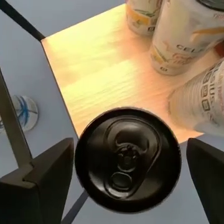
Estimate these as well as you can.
In this image, is the dark-topped can near column 127, row 158 less than 3 centimetres from the tips of the fingers?

Yes.

